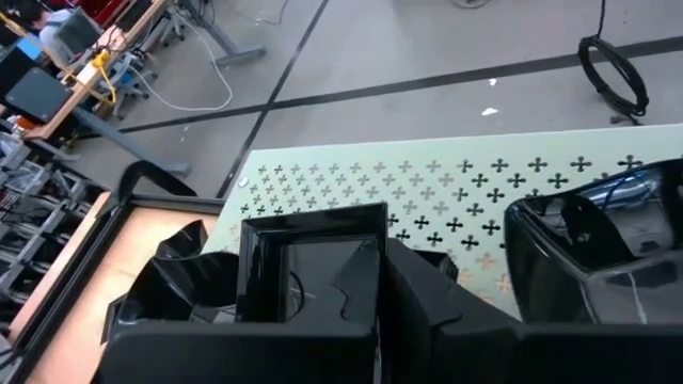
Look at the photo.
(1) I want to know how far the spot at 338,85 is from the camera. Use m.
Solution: 2.1 m
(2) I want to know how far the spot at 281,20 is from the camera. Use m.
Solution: 3.0 m
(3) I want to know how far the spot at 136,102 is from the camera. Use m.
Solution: 3.8 m
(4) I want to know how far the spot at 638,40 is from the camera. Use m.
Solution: 1.3 m
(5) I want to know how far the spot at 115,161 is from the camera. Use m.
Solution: 3.1 m
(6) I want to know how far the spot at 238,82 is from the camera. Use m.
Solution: 2.8 m
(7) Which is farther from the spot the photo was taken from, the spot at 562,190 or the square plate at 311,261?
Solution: The spot at 562,190
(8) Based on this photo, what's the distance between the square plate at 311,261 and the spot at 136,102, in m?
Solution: 4.5 m
